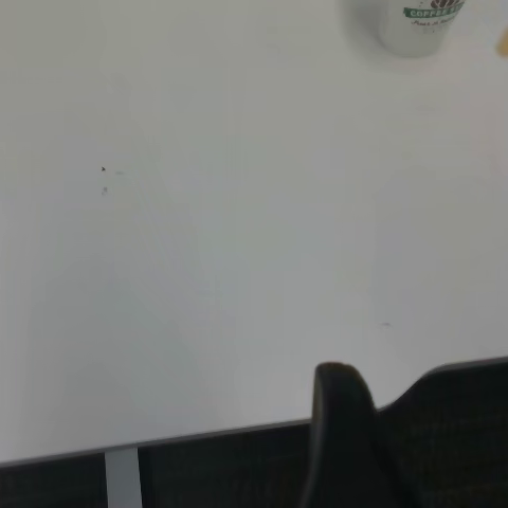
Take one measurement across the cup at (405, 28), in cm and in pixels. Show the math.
True size ≈ 6.0 cm
Opposite edges: (379, 28), (448, 28)
Size in the image = 448 - 379 = 69 px
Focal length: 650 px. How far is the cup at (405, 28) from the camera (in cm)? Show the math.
Distance from the camera = focal length × true size / size in the image = 650 × 6.0 / 69 = 56.5 cm
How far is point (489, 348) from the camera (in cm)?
47.8
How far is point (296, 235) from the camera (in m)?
0.521
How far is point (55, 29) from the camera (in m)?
0.622
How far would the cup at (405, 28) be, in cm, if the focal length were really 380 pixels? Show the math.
Distance from the camera = focal length × true size / size in the image = 380 × 6.0 / 69 = 33.0 cm
